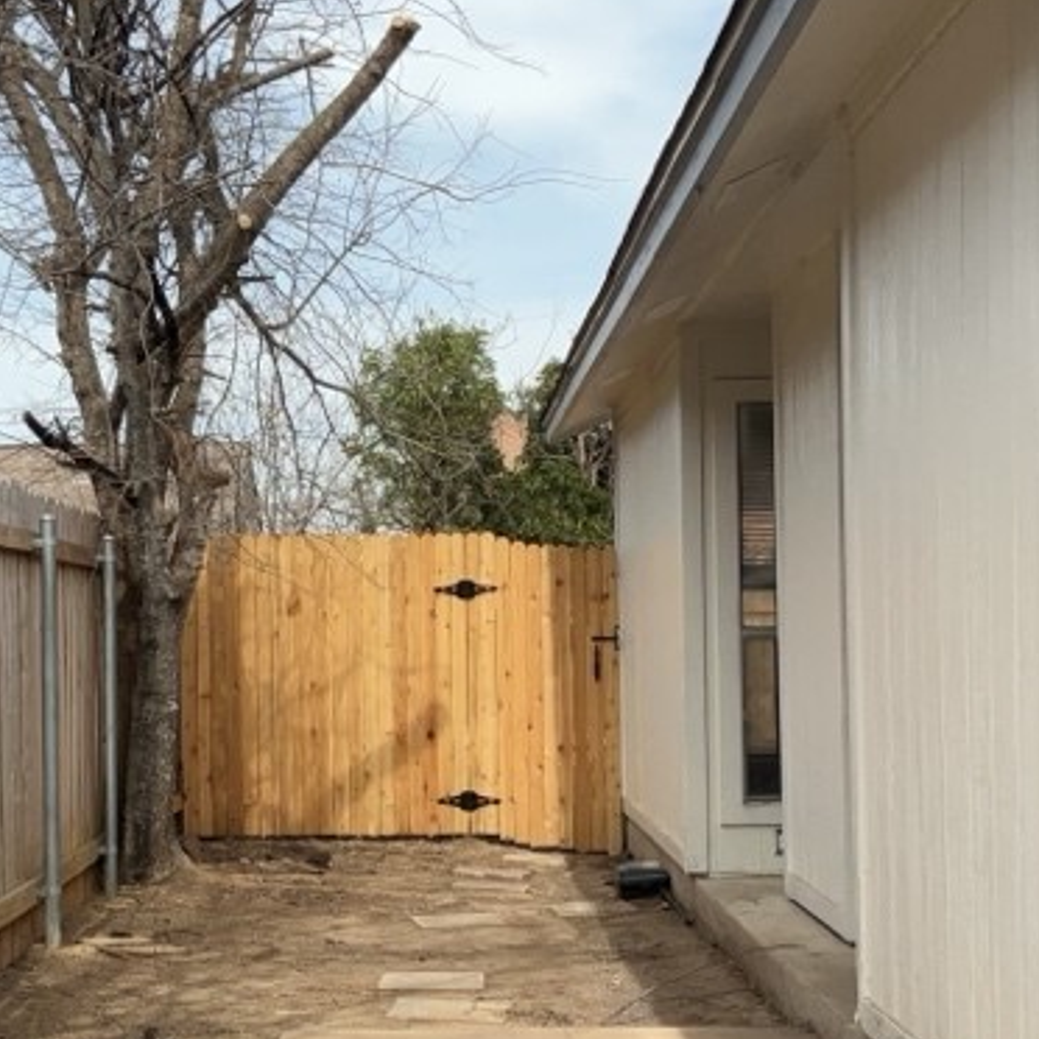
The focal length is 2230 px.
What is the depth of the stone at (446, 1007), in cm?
703.0
